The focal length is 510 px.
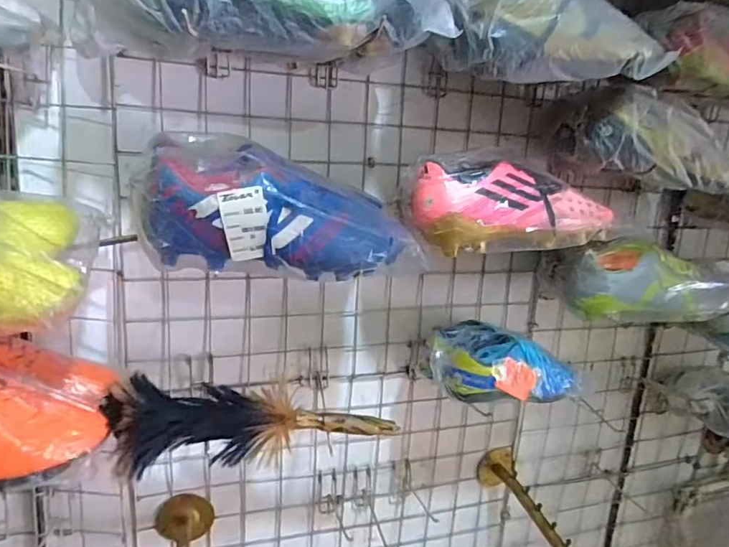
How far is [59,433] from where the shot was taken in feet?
1.50

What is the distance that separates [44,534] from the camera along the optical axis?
0.68 m

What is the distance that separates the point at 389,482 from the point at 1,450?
21.69 inches

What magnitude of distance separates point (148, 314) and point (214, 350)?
0.10m

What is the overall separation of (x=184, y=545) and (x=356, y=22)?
65.7cm

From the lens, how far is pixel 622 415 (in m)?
0.95

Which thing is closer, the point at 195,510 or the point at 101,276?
the point at 101,276

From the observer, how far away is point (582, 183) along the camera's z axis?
0.77 m

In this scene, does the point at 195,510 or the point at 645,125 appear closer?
the point at 645,125

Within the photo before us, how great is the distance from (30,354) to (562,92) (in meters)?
0.74

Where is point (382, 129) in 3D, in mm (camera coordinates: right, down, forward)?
(24, -192, 669)

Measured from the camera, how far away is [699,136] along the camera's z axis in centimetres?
62.0

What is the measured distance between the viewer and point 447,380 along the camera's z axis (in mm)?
648

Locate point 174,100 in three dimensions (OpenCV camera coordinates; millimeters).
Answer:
(-221, -201, 590)

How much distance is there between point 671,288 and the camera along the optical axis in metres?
0.66

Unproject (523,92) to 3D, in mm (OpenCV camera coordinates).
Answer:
(225, -256, 708)

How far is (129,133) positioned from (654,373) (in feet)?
3.15

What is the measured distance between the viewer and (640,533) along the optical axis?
1.02 metres

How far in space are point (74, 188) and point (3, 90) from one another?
11.8 cm

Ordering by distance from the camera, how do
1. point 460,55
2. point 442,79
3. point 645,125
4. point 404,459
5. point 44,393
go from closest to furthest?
point 44,393
point 460,55
point 645,125
point 442,79
point 404,459

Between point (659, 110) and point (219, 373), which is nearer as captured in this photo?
point (659, 110)

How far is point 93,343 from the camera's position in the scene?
2.080 ft

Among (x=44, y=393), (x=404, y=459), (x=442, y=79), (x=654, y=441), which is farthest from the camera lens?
(x=654, y=441)
